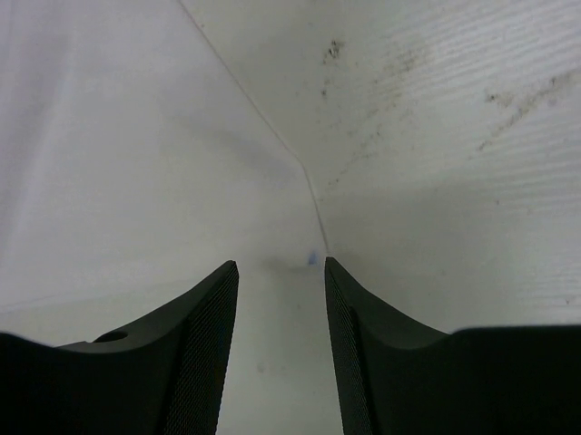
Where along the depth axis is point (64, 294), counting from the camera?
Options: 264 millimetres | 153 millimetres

264 millimetres

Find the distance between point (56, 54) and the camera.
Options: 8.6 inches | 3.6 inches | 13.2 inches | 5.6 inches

8.6 inches

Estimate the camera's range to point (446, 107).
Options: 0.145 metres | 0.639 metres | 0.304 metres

0.145 metres

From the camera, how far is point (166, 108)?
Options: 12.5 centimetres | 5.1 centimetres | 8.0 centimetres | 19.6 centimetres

19.6 centimetres

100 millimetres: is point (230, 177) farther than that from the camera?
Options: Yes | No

Yes

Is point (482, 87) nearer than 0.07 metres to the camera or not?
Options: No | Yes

No

